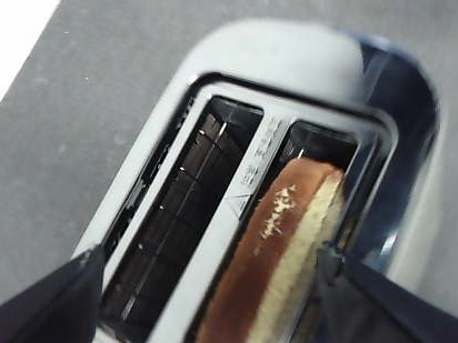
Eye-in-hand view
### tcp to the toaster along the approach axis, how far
15.7cm

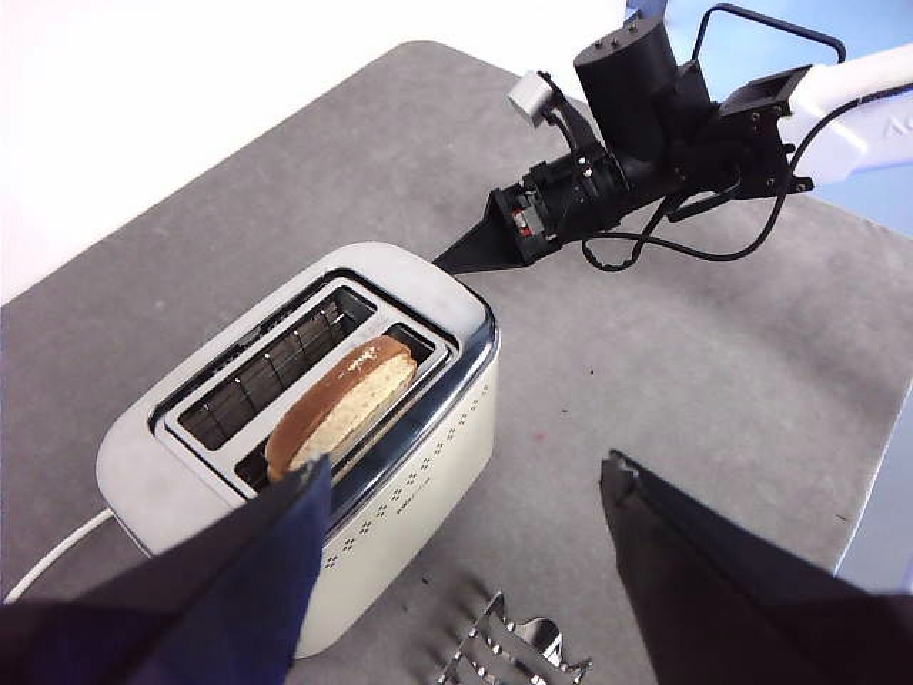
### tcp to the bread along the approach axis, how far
20.2cm

